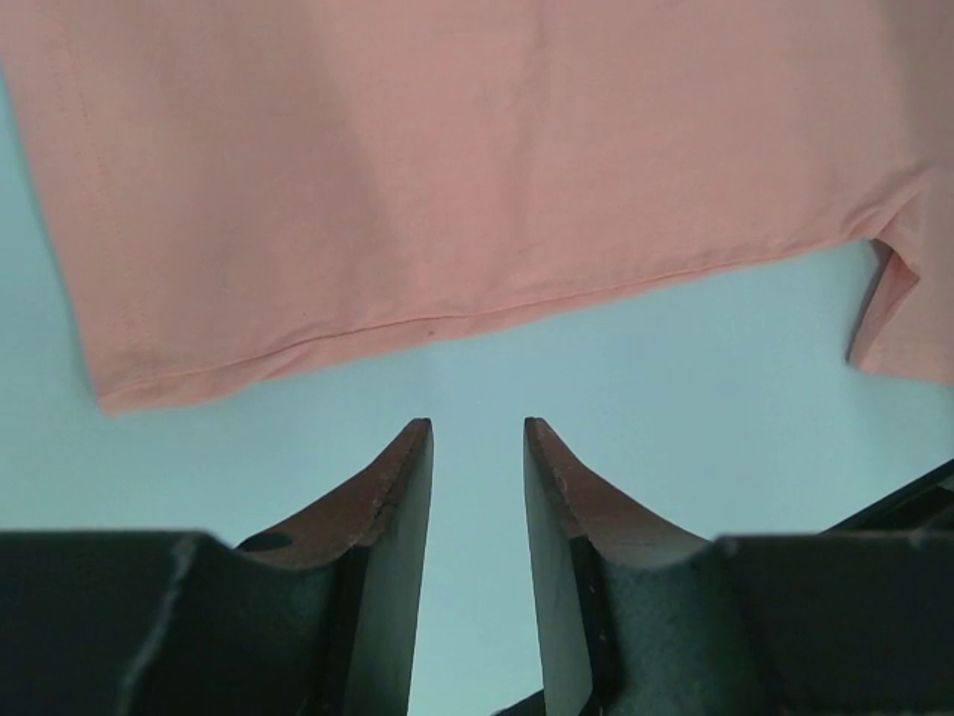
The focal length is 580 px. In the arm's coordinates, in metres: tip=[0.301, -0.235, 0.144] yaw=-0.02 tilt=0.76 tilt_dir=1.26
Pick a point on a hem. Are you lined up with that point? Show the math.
Hem: pixel (447, 321)
Where the gripper would land if it went straight down: (405, 357)
Error right in the image ≈ 0.021 m
Error up in the image ≈ 0.017 m
Image right, in the arm's axes = (cos(yaw), sin(yaw)) = (cos(-0.02), sin(-0.02)) = (1.000, -0.020)
Image up, in the arm's axes = (-sin(yaw), cos(yaw)) = (0.020, 1.000)
Move = error right · image right + error up · image up = 0.021 · (1.000, -0.020) + 0.017 · (0.020, 1.000) = (0.021, 0.017) m
New position = tip + move = (0.301, -0.235) + (0.021, 0.017) = (0.322, -0.218) m
Distance to move = √(0.021² + 0.017²) = 0.027 m
Lined up (within 0.02 m)? 0.027 ≥ 0.02, so no
